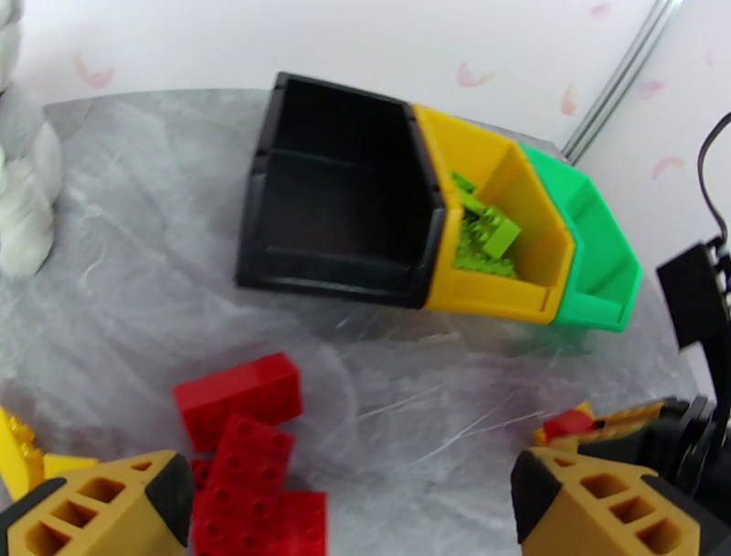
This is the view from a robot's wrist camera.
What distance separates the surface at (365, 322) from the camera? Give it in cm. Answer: 25.9 centimeters
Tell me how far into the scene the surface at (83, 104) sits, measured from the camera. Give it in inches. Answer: 11.8 inches
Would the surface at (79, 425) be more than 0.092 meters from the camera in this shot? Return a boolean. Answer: True
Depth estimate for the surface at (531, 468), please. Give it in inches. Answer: 3.2 inches
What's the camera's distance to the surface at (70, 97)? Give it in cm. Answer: 29.7 centimeters
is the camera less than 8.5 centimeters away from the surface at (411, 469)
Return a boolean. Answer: False
